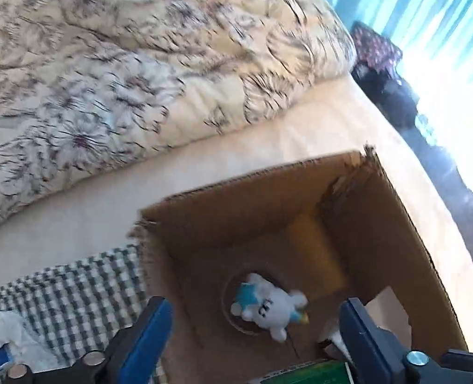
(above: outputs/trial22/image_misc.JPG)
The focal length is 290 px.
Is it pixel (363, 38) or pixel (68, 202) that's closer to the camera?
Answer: pixel (68, 202)
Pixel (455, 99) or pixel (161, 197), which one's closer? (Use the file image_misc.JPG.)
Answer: pixel (161, 197)
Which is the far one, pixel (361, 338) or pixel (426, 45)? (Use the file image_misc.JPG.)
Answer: pixel (426, 45)
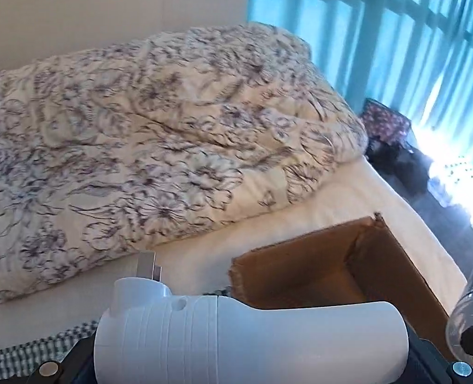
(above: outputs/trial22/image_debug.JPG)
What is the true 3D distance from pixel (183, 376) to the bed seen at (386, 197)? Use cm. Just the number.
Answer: 64.3
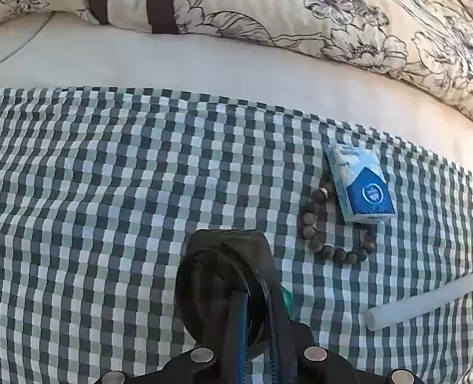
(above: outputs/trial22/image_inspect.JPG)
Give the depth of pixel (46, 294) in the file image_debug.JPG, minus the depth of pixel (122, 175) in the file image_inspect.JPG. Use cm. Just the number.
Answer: 20.9
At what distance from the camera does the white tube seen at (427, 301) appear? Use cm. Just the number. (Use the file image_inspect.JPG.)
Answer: 22.9
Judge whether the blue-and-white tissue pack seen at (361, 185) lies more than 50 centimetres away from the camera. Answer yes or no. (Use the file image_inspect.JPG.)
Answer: no
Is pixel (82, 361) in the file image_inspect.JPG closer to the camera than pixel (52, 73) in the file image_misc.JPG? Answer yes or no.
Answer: yes
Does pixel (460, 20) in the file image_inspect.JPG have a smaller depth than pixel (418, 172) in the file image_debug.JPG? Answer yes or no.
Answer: yes
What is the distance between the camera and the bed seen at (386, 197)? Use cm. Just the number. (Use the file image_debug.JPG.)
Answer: 59.5
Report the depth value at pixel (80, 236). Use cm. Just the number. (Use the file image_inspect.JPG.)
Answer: 20.6
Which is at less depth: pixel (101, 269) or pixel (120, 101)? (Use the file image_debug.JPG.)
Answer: pixel (101, 269)
